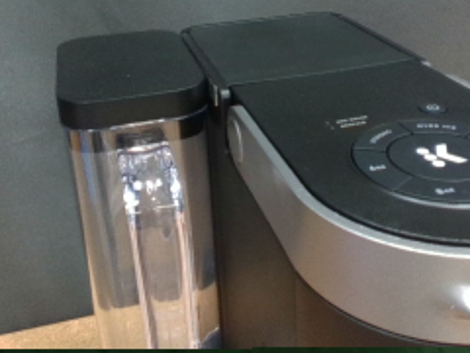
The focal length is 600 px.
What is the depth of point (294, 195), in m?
0.211
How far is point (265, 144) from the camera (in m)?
0.245
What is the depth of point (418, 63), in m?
0.327
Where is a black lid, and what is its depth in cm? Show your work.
Pixel: (134, 77)
Edge pixels: (57, 87), (199, 69)
Size in the image = √((199 − 57)² + (87 − 69)²) = 143 px
True size ≈ 7.5 cm
Distance = focal length × true size / size in the image = 600 × 7.5 / 143 = 31.5 cm
